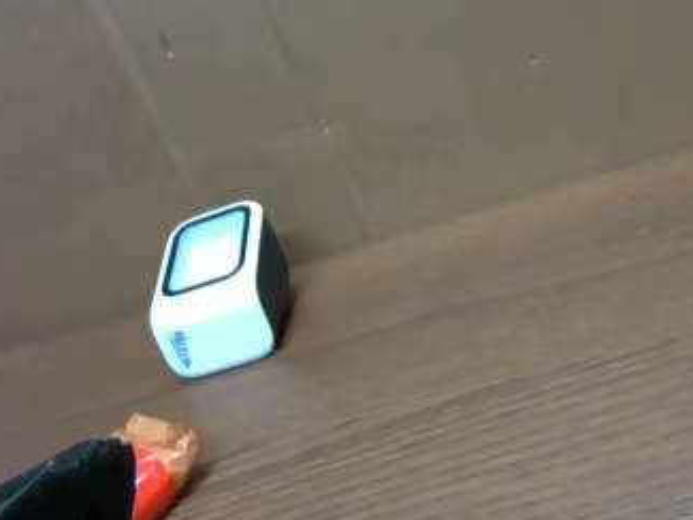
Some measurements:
farther object (the spot at pixel x=668, y=339 | the scanner at x=220, y=290):
the scanner at x=220, y=290
depth reading for the spot at pixel x=235, y=171:
668 mm
camera depth of the spot at pixel x=632, y=118:
568 mm
the spot at pixel x=250, y=205 range from camera:
606 mm
